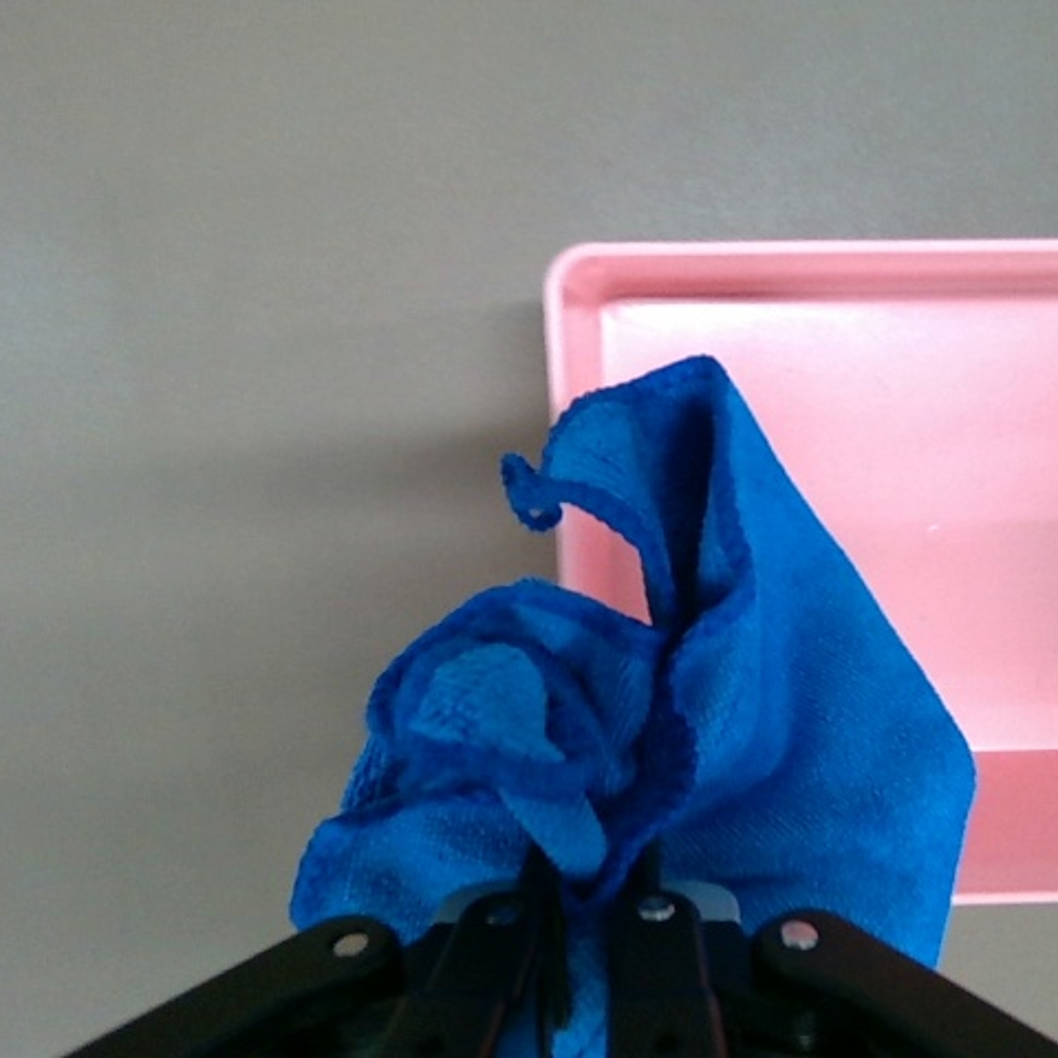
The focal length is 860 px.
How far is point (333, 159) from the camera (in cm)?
35.0
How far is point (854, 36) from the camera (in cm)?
34.1
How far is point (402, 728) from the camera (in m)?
0.126
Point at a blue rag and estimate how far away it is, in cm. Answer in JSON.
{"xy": [761, 728], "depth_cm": 14.2}
